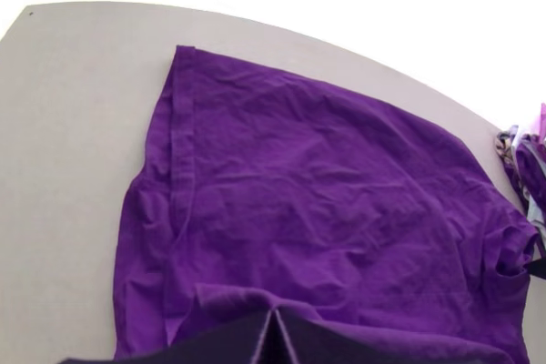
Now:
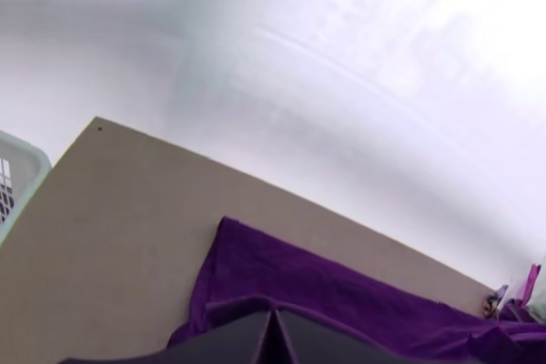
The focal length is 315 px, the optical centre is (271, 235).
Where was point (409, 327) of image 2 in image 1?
[420, 152]
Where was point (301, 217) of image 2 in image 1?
[272, 43]
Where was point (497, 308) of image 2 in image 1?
[511, 145]
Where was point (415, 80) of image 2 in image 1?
out of view
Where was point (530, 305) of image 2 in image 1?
out of view
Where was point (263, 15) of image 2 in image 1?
out of view
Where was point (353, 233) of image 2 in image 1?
[336, 57]
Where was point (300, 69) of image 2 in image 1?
out of view
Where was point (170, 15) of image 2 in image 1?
out of view
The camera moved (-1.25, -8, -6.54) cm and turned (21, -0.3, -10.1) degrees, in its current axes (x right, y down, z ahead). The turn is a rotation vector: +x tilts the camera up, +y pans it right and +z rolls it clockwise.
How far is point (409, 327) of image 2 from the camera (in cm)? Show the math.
Same point in image 1: (420, 152)
Lens distortion: too large to triangulate
Depth by eye ≈ 45.6 cm
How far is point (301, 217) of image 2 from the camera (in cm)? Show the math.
Same point in image 1: (272, 43)
Lens distortion: too large to triangulate
Depth by eye ≈ 50.5 cm
